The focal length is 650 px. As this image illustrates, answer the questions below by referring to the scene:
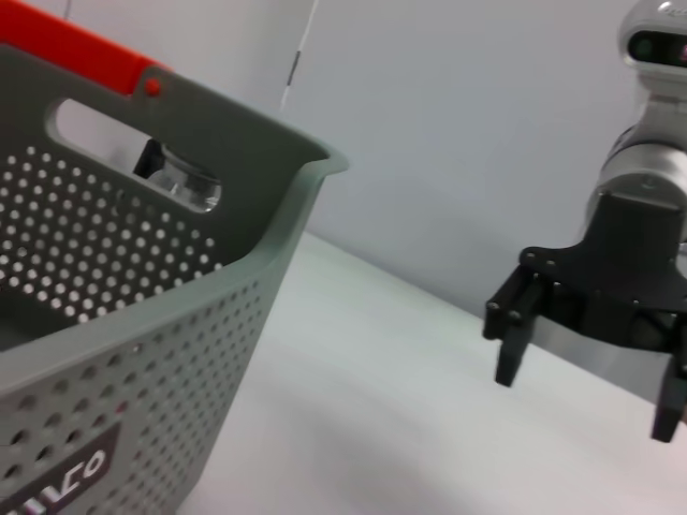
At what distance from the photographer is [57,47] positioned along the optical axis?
35.8 cm

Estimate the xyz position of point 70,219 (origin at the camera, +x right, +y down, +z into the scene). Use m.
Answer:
(-0.152, -0.024, 0.377)

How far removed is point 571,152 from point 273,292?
565 mm

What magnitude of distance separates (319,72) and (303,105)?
0.045m

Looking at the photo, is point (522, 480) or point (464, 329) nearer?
point (522, 480)

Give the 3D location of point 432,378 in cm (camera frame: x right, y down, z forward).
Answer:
(8.4, 10.3, 57.8)

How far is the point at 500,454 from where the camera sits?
0.499 metres

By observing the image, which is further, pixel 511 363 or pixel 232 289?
pixel 511 363

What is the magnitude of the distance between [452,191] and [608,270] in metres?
0.438

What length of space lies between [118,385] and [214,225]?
173mm

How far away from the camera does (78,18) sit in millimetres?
490

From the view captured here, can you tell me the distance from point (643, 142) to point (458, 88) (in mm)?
391

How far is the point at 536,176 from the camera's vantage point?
0.773 m

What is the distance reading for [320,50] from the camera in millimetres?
813

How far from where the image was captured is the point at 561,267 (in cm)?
38.0

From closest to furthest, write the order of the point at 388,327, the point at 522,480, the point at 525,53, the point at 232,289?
the point at 232,289, the point at 522,480, the point at 388,327, the point at 525,53

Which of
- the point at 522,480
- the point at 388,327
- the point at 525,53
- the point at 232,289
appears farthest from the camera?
the point at 525,53

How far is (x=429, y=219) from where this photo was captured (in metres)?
0.815

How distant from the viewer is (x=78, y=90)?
36.0 cm

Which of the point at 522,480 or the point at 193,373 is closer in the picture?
the point at 193,373

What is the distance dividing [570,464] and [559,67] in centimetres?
44.3

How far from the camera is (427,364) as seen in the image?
601 millimetres

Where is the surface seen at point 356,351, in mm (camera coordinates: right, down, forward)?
(18, 79, 569)
